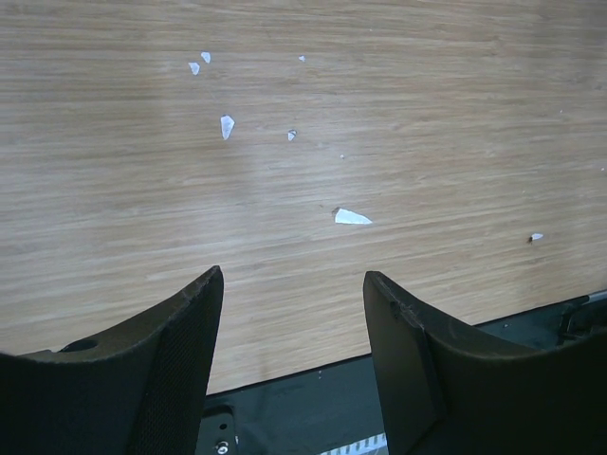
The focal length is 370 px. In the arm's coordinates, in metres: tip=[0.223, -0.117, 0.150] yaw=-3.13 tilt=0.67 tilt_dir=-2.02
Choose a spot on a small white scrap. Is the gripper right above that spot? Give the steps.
Small white scrap: pixel (344, 217)
Where the gripper would land: (234, 204)
Error right in the image ≈ 0.091 m
Error up in the image ≈ -0.018 m
Image right, in the arm's axes = (cos(yaw), sin(yaw)) = (cos(-3.13), sin(-3.13)) = (-1.000, -0.012)
Image up, in the arm's axes = (-sin(yaw), cos(yaw)) = (0.012, -1.000)
Move = error right × image right + error up × image up = 0.091 × (-1.000, -0.012) + (-0.018) × (0.012, -1.000) = (-0.091, 0.017) m
New position = tip + move = (0.223, -0.117) + (-0.091, 0.017) = (0.132, -0.100) m
Length of the move = √((-0.091)² + 0.017²) = 0.093 m
Lined up (within 0.02 m)? 0.093 ≥ 0.02, so no
